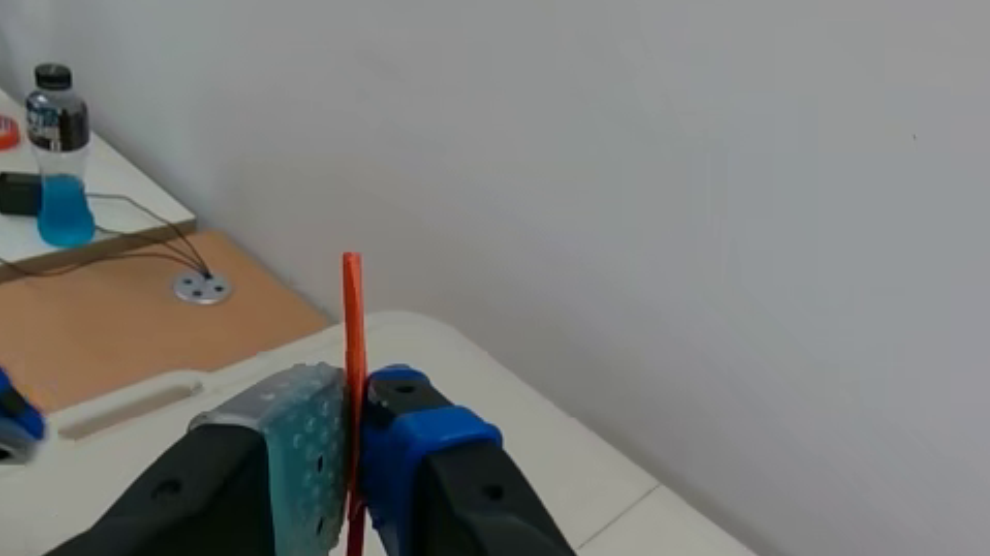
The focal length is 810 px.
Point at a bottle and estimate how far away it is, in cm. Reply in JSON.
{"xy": [56, 110], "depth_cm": 93.3}
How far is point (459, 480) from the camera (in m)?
0.094
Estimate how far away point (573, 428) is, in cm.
63.6
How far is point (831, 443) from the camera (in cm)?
64.8
